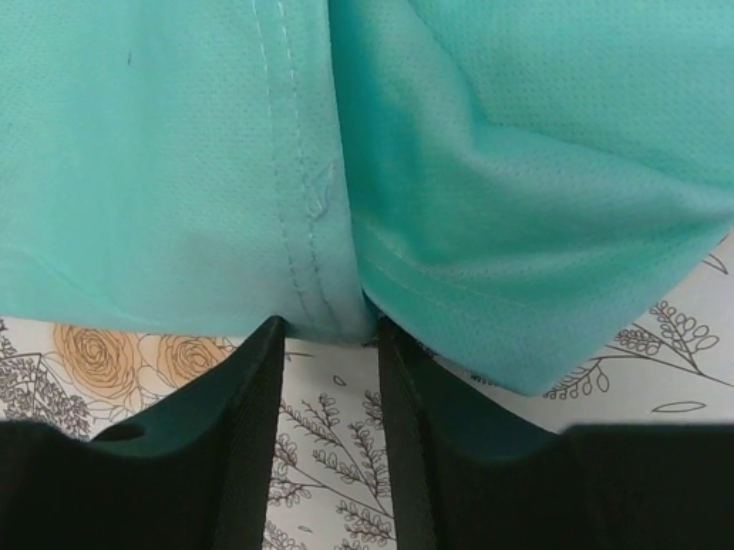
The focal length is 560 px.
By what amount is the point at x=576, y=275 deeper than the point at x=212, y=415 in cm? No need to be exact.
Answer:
3
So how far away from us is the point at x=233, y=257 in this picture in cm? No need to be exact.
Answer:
12
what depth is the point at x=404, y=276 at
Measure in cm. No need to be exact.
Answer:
12
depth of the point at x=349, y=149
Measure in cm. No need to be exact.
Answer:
12
